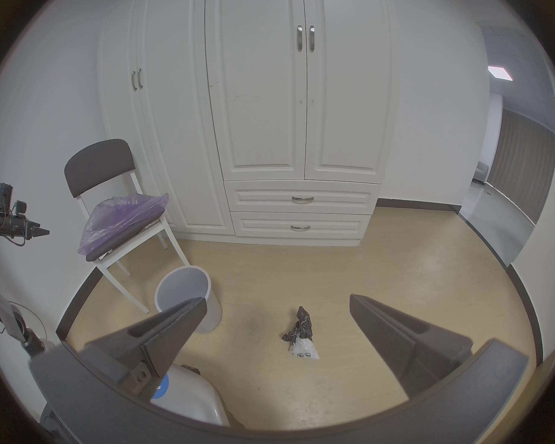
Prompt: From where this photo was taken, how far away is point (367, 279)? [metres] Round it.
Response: 0.76 metres

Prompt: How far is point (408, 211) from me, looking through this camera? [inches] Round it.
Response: 52 inches

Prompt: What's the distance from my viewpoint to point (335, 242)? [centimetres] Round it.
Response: 95 centimetres

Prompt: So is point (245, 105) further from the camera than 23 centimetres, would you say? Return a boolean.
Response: true

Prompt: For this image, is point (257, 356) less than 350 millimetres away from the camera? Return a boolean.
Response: false

